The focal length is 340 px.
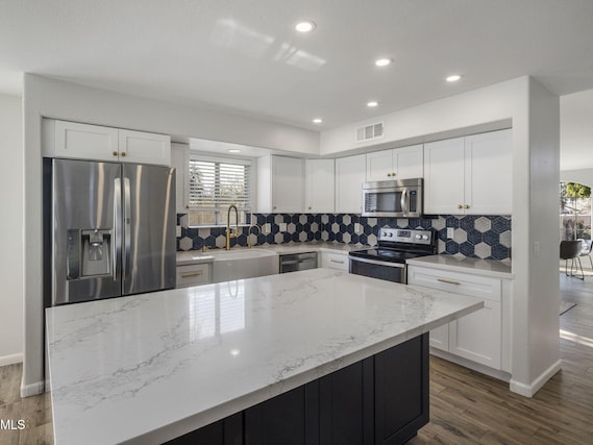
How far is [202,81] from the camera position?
104 inches

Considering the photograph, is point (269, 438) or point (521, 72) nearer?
point (269, 438)

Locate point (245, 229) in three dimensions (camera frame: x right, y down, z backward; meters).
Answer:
(-0.68, 0.10, -4.49)

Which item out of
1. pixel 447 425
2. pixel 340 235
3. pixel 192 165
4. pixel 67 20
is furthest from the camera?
pixel 340 235

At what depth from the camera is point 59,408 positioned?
79 centimetres

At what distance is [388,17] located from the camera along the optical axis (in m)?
1.80

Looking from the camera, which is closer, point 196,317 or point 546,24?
point 196,317

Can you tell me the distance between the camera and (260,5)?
1.68 metres

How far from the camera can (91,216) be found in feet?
8.67

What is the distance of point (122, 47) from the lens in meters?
2.08

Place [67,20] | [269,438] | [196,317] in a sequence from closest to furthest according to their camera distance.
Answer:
[269,438] < [196,317] < [67,20]

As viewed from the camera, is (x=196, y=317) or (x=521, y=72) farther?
(x=521, y=72)

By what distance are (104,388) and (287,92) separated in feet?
8.45

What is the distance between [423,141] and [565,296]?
173 inches

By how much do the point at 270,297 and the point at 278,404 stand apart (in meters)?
0.67

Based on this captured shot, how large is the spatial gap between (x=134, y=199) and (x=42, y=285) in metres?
0.94

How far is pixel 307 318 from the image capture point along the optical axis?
1.49 metres

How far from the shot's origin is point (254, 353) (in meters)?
1.12

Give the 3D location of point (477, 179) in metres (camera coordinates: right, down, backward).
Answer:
(1.66, -0.39, -3.19)

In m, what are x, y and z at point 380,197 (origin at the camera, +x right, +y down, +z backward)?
(0.98, -0.29, -3.99)

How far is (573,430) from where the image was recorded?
2246 mm

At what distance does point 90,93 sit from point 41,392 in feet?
7.90

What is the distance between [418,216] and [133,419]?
11.0ft
